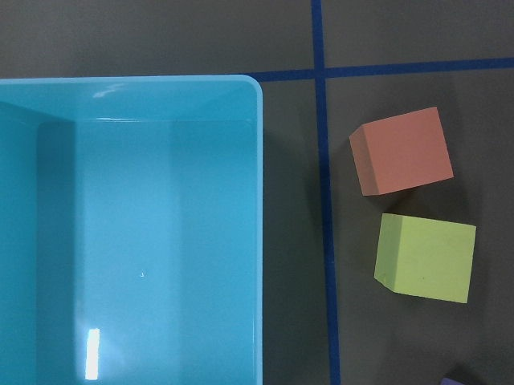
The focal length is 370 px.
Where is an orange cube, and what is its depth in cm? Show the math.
Position in the image: (400, 151)
Edge pixels: (355, 163), (445, 141)
Apparent span = sqrt((445 - 355)^2 + (163 - 141)^2) = 93 px
Actual span: about 7.8 cm
Distance from the camera = focal length * actual span / apparent span = 370 * 7.8 / 93 = 31.0 cm
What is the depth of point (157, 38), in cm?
37.2
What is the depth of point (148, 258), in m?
0.367
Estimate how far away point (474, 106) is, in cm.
35.9
